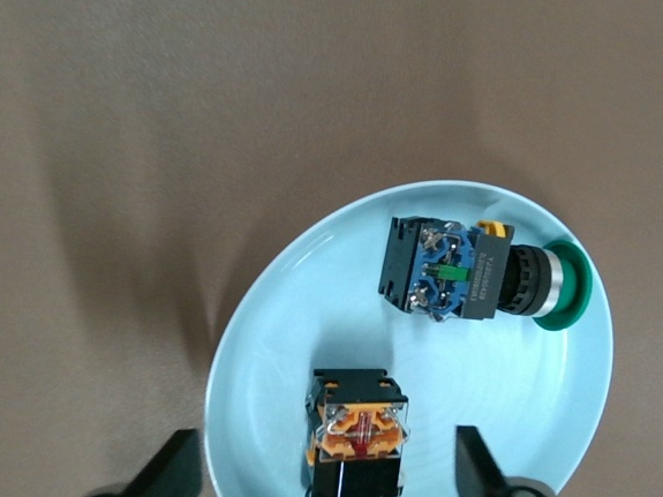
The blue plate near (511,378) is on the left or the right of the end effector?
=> right
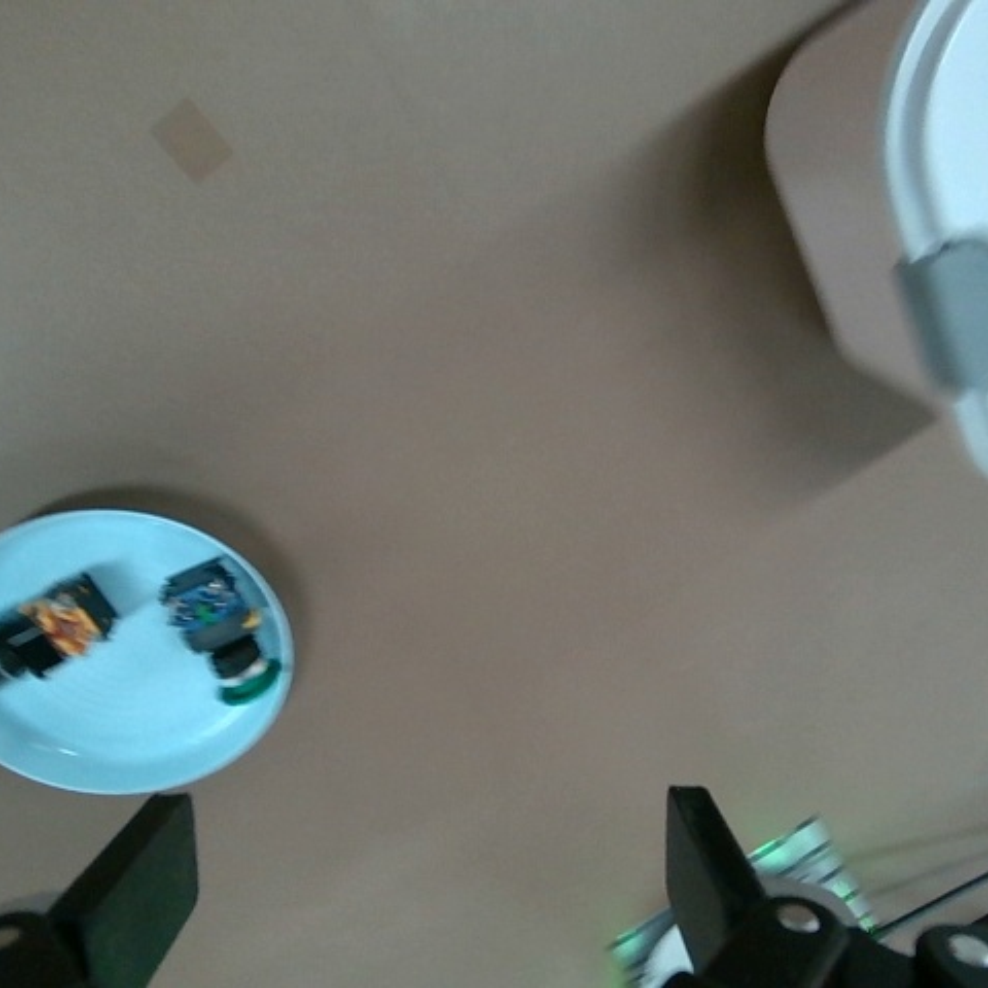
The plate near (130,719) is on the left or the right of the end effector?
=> left
